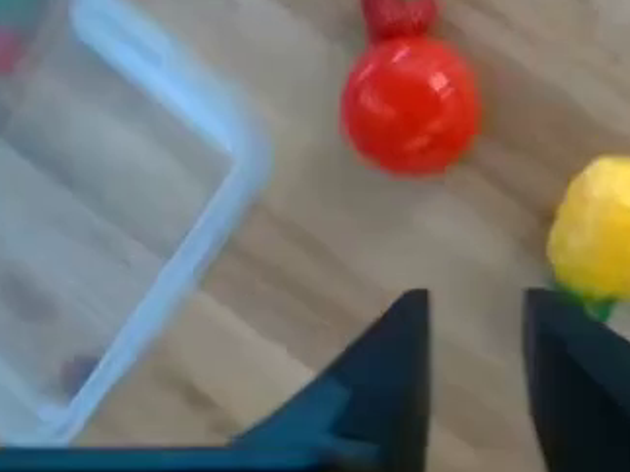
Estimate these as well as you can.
For this image, determine the depth of the yellow pepper located at (623, 229). Give it in inches. Tell me briefly. -> 8.2 inches or so.
Tell me which of the point at (318, 88) and the point at (576, 108) is more distant from the lens. Answer in a sentence. -> The farther one is the point at (318, 88).
How distant is the yellow pepper located at (623, 229) from the point at (155, 459)? Give it in inches. Answer in a sentence. -> They're about 8.1 inches apart.
Can you tell how much farther the camera is from the point at (129, 437) than from the point at (155, 459)? Give it in inches. Tell me briefly. -> 11.9 inches more distance.
How far from the camera would you say the point at (114, 108) is? Give it in inches. Answer in a sentence. -> The point at (114, 108) sits about 12.6 inches away.
how far away is the point at (238, 350) from the camera in this shot
Give it in inches. Answer in a sentence. -> I'd say 12.3 inches.
How far away does the point at (355, 320) sit from the point where this was shot? Give it in inches. Tell me briefly. -> Depth: 11.4 inches.
